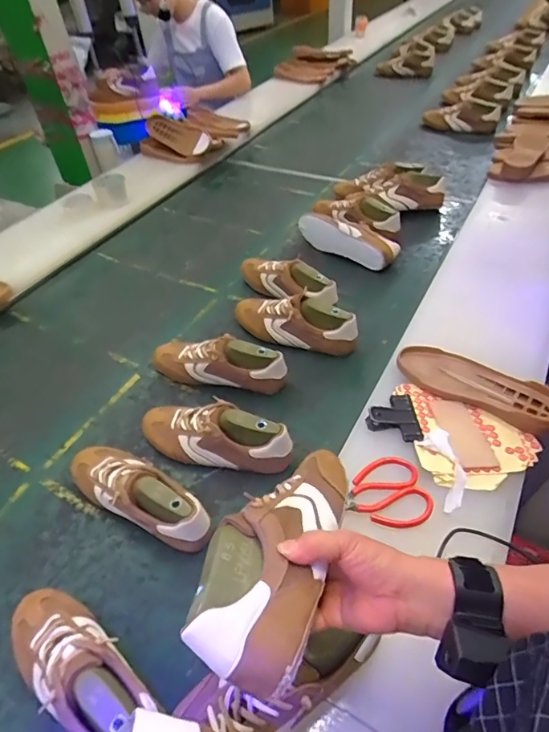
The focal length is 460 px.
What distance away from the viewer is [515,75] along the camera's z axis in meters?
1.86

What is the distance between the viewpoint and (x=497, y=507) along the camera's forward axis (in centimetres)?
61.2

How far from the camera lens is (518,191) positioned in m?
1.23

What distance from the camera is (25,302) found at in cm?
111.0

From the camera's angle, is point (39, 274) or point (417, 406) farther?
point (39, 274)

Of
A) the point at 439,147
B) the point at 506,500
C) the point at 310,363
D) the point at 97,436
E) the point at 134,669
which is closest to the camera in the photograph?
the point at 134,669

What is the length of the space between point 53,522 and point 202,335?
0.46 metres

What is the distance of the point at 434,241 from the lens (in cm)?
117.6

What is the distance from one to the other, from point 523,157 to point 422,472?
108.0cm

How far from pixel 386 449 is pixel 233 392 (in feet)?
1.04

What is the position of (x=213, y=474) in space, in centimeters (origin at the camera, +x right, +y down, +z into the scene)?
(-10.1, 17.8, 74.8)

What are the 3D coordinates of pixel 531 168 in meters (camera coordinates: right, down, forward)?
(0.705, -0.540, 1.251)

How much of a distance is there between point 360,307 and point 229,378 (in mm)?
346

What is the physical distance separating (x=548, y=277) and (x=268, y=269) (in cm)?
76.9

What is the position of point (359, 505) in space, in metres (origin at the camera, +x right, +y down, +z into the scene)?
(0.116, 0.190, 0.622)

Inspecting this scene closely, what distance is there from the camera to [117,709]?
453 mm

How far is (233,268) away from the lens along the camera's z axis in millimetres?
1163

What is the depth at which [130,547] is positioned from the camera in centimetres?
66.7

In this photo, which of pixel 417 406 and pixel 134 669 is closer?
pixel 134 669

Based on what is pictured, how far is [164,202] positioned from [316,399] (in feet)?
2.80

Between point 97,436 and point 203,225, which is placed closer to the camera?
point 97,436

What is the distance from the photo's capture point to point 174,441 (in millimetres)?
761

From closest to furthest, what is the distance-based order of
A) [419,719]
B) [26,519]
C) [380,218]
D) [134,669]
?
[419,719] < [134,669] < [26,519] < [380,218]
